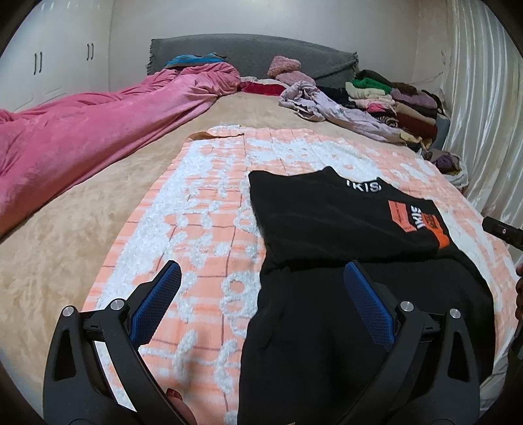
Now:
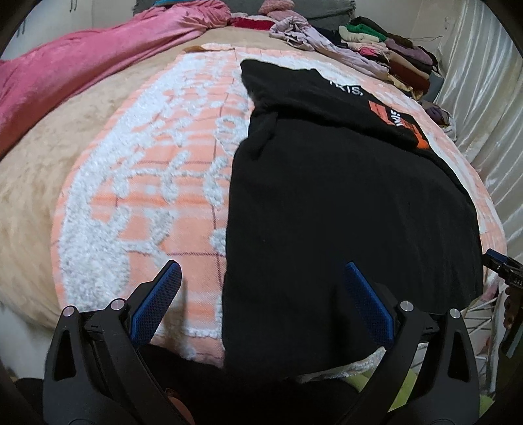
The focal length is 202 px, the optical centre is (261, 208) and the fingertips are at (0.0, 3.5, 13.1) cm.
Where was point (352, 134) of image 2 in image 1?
[370, 268]
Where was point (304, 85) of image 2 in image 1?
[319, 206]
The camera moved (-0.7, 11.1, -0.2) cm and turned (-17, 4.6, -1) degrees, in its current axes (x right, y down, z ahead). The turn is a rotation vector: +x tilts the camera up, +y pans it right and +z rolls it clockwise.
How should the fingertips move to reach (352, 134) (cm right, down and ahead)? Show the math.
In image 1: (370, 268)
Lens distortion: too large to triangulate
Depth by eye ≈ 23.4 cm
Right of the camera ≈ 12.1 cm
Down from the camera ≈ -9.7 cm
Offset = (right, down, depth) - fingertips = (12.1, -9.7, 23.4) - (0.0, 3.5, 13.1) = (12.1, -13.2, 10.3) cm
If I closed now, would that point be between the fingertips? no
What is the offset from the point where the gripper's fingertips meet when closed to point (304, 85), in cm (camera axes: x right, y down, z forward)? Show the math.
In image 1: (319, 206)
Lens distortion: too large to triangulate
Depth by eye ≈ 26.3 cm
Right of the camera ≈ 6.6 cm
Down from the camera ≈ -18.9 cm
Offset = (right, down, depth) - fingertips = (6.6, -18.9, 26.3) - (0.0, 3.5, 13.1) = (6.6, -22.4, 13.2) cm
If I closed now, would that point be between the fingertips? no
